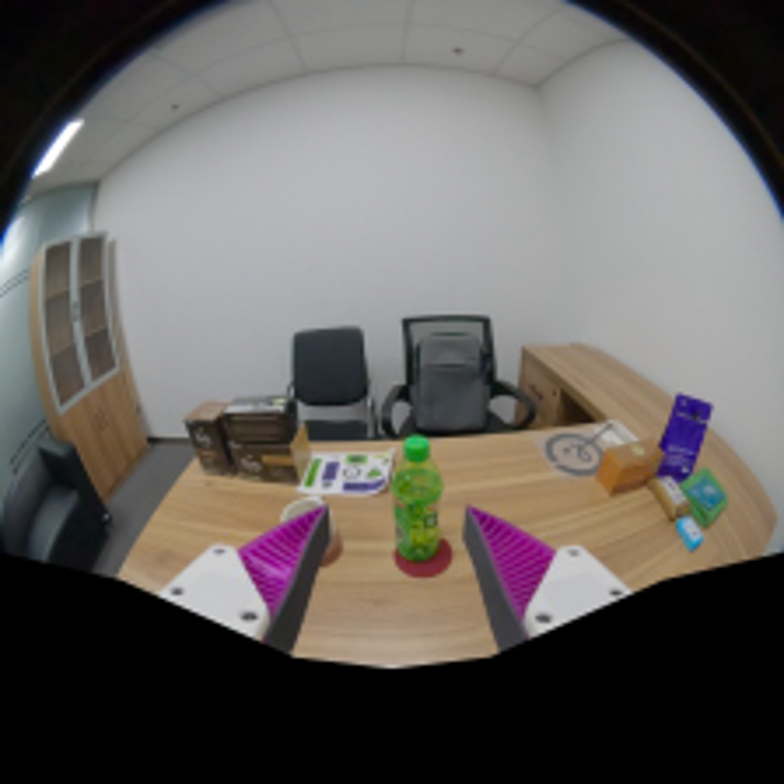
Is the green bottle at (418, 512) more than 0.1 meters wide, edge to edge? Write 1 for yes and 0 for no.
0
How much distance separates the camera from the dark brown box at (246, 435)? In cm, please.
54.1 centimeters
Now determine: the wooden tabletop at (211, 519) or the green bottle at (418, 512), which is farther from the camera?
The wooden tabletop
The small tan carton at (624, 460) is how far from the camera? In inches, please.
17.4 inches
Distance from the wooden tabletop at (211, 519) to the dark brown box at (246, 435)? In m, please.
0.187 meters
